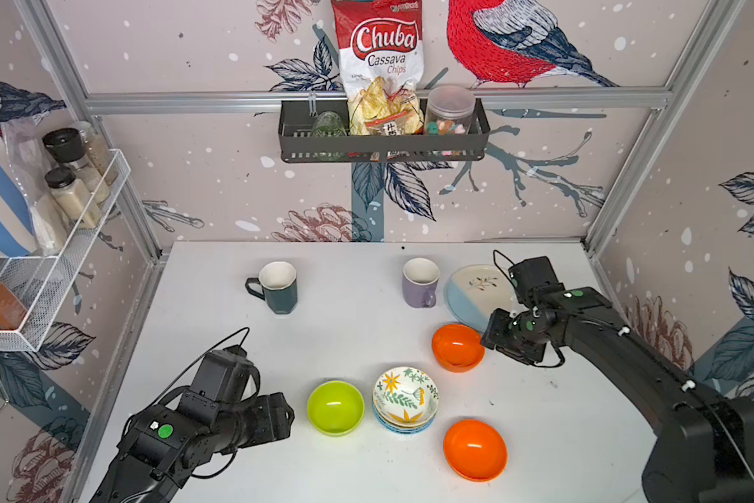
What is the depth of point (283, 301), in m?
1.05
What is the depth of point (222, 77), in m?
0.94
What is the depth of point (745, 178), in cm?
79.3
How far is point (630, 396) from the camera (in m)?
0.53
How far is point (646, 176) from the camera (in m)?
1.06
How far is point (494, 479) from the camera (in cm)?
81.1
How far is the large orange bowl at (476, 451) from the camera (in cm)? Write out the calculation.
Opposite edges: (444, 451), (507, 451)
Real span ~ 11.2 cm
Span in the image = 507 - 444 = 63 px
Focal length ~ 460 px
Distance = focal length * real span / span in the image = 460 * 11.2 / 63 = 81.8 cm
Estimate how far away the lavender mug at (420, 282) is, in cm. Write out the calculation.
Opposite edges: (420, 256), (420, 307)
Real span ~ 11.8 cm
Span in the image = 307 - 256 = 51 px
Distance = focal length * real span / span in the image = 460 * 11.8 / 51 = 106.4 cm
